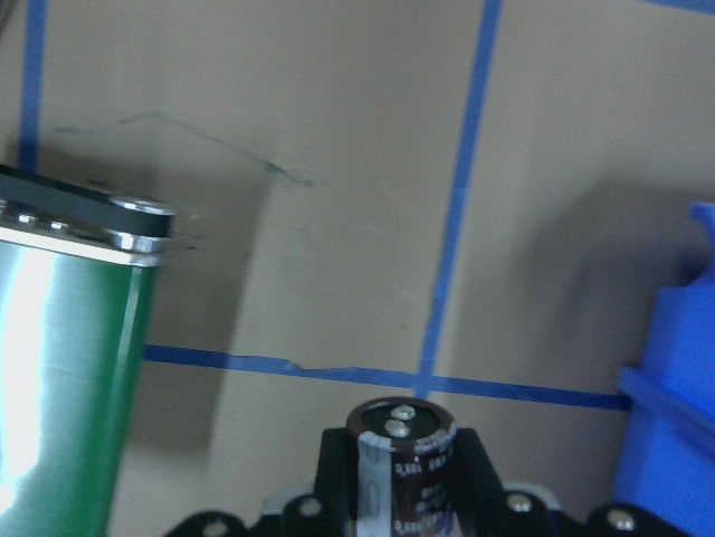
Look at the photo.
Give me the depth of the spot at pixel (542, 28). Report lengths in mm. Around 289 millimetres.
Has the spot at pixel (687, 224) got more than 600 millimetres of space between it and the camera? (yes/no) No.
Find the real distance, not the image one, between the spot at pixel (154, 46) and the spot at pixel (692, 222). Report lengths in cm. Just about 33 centimetres.
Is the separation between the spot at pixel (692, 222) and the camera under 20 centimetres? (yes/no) No.
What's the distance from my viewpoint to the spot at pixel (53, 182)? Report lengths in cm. The spot at pixel (53, 182) sits about 23 centimetres away.
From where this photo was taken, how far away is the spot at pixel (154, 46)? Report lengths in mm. Somewhere near 275 millimetres.
